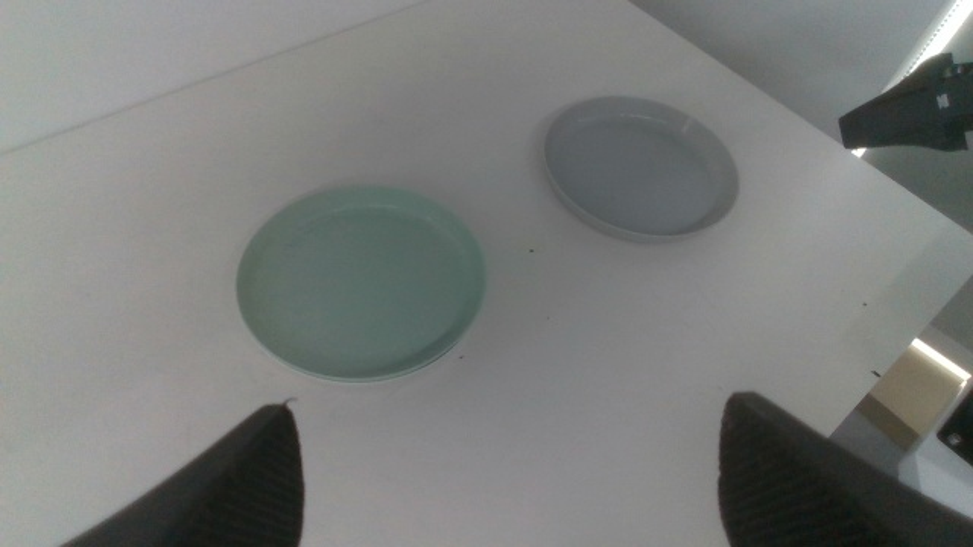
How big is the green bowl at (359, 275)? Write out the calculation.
Physical span ~ 18.5 cm
Edge pixels: (237, 284), (484, 284)
Span in pixels = 484 - 237 = 247 px
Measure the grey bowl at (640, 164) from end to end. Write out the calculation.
Physical span ~ 17.7 cm
Edge pixels: (548, 169), (735, 169)
Span in pixels = 735 - 548 = 187 px
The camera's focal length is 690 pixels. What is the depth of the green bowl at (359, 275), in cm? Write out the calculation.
Depth = focal length * physical span / span in pixels = 690 * 18.5 / 247 = 51.7 cm
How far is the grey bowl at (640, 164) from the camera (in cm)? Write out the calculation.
Depth = focal length * physical span / span in pixels = 690 * 17.7 / 187 = 65.3 cm
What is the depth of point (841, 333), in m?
0.56
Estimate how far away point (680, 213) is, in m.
0.62
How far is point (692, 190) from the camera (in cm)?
64.3
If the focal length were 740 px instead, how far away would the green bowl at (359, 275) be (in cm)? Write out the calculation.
Depth = focal length * physical span / span in pixels = 740 * 18.5 / 247 = 55.4 cm
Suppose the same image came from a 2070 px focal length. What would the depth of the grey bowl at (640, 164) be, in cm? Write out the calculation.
Depth = focal length * physical span / span in pixels = 2070 * 17.7 / 187 = 195.9 cm
